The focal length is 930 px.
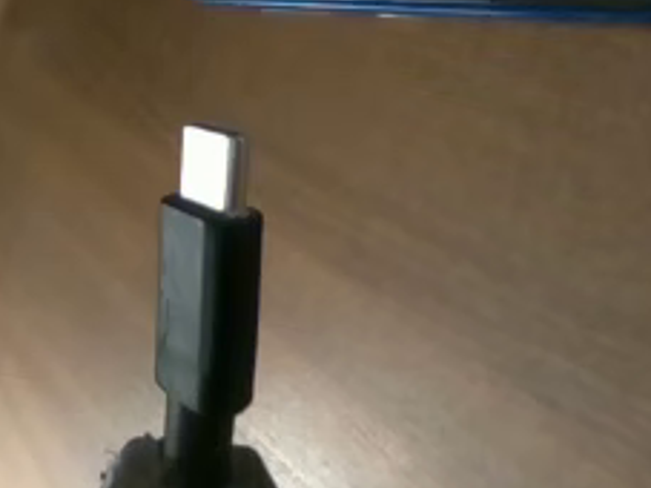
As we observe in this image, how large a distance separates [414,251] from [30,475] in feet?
1.175

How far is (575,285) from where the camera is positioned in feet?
1.292

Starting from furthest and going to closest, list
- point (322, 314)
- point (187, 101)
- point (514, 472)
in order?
point (187, 101) → point (322, 314) → point (514, 472)

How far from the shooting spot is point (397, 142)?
1.547 ft

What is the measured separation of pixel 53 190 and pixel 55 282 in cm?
7.7

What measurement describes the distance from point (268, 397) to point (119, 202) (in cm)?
20.9

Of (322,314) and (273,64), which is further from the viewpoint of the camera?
(273,64)

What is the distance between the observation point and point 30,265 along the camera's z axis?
0.709 m

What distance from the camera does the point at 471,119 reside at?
0.443 metres

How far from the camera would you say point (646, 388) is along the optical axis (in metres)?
0.367

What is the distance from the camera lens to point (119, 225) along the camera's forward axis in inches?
24.97

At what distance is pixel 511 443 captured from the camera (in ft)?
1.316

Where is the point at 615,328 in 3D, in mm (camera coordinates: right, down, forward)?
(109, 31, 378)

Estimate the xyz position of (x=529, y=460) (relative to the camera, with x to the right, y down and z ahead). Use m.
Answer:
(0.079, 0.085, 0.394)

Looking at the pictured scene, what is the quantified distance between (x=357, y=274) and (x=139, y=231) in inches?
7.88

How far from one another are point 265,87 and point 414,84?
0.115 meters

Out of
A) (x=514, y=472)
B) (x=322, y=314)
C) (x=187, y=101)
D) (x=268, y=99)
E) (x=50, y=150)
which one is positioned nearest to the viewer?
(x=514, y=472)

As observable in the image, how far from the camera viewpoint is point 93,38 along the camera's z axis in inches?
28.10

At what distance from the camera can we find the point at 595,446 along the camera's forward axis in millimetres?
376

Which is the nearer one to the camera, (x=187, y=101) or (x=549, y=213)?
(x=549, y=213)

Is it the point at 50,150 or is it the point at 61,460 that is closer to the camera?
the point at 61,460

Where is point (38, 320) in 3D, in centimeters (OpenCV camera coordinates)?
(-21.5, 5.7, 68.5)

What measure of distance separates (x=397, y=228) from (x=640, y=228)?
120 mm
